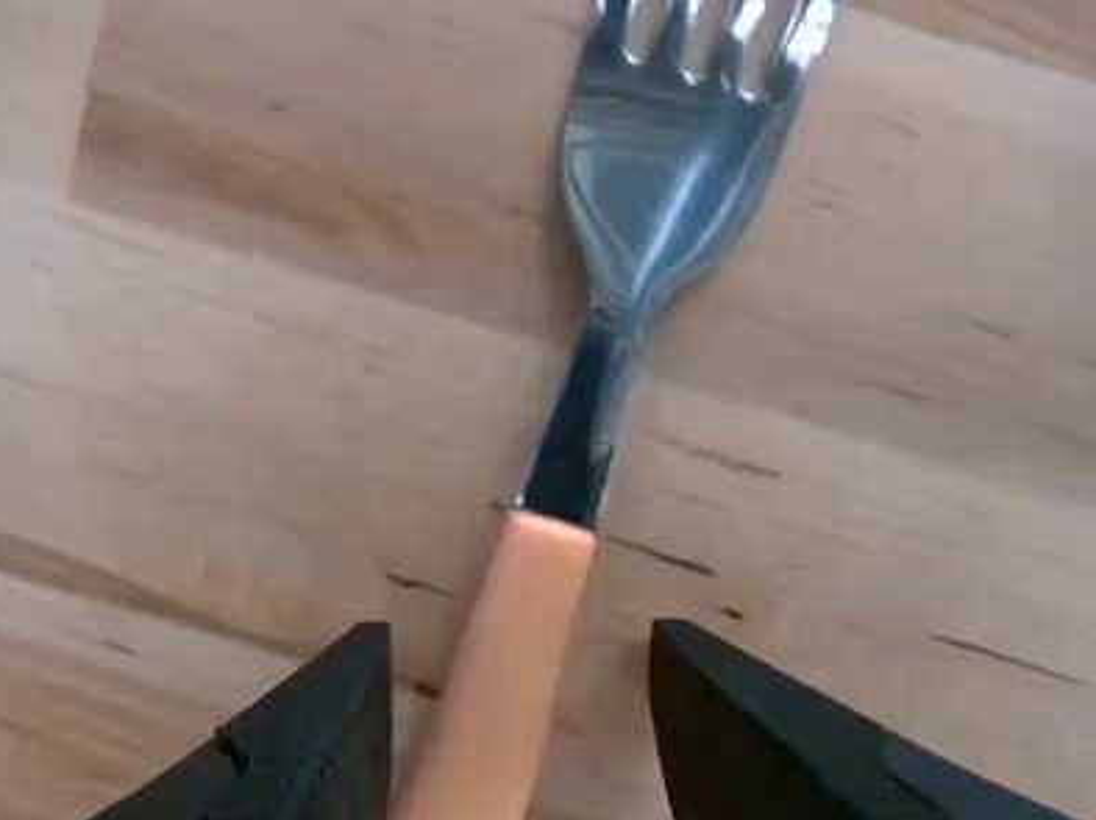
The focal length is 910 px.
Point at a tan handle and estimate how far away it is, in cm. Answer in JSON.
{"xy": [460, 807], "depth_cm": 10.8}
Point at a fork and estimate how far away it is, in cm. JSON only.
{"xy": [674, 129], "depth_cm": 9.6}
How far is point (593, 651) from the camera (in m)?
0.111
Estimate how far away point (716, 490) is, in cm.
10.6
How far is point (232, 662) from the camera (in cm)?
11.3
